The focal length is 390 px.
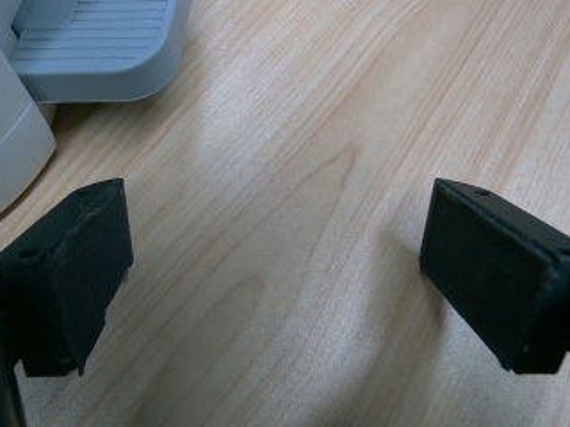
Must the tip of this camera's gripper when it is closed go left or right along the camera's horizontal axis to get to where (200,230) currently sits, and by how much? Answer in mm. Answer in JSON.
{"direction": "left", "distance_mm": 23}

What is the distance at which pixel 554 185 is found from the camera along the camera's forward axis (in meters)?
0.12

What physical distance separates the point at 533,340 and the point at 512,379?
0.122ft

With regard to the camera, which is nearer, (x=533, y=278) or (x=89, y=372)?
(x=533, y=278)

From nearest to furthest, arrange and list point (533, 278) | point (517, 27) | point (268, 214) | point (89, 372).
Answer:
point (533, 278), point (89, 372), point (268, 214), point (517, 27)

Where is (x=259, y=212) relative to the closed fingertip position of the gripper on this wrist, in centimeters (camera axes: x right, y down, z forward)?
(-0.7, -0.2, -0.3)

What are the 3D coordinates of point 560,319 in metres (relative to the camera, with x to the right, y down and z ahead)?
(0.044, 0.017, 0.065)

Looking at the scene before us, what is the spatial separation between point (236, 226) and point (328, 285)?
0.096 feet

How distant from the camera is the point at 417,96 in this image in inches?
5.16

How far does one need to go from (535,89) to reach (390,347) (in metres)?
0.10

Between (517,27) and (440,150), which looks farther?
(517,27)

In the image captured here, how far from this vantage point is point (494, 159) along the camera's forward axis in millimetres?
123

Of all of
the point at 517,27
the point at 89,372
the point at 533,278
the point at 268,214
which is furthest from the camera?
the point at 517,27

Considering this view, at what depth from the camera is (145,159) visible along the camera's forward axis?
11.3 cm

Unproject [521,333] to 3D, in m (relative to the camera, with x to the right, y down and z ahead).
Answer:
(0.039, 0.020, 0.068)

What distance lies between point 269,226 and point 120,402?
0.186 ft

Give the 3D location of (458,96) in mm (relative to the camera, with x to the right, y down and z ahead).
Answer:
(57, -38, 132)

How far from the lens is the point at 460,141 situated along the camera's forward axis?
4.91 inches

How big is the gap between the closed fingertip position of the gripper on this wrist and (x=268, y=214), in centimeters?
0.6

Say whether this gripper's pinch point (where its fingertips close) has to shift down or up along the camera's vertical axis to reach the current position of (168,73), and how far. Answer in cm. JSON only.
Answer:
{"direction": "up", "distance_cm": 3.7}

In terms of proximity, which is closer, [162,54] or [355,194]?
[162,54]

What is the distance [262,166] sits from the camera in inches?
4.53

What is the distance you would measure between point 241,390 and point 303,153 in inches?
2.67

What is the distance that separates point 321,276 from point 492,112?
0.08m

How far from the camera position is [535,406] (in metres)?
0.09

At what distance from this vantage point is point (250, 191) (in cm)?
11.1

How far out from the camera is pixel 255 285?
0.10 metres
